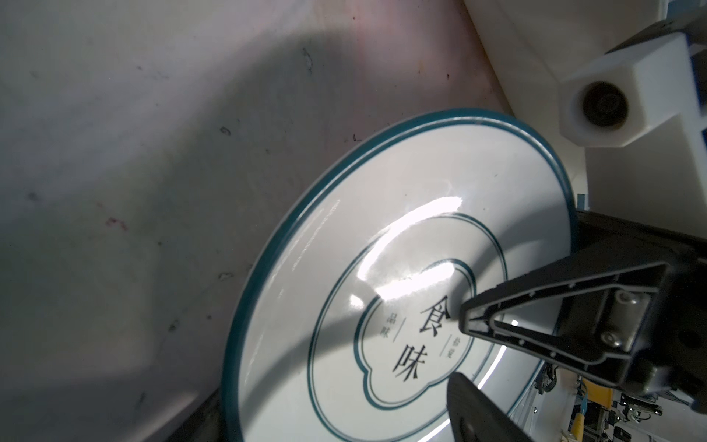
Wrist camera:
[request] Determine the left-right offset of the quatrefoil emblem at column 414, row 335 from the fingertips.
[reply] right 3.5 cm
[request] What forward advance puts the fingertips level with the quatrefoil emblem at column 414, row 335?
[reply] 2.9 cm
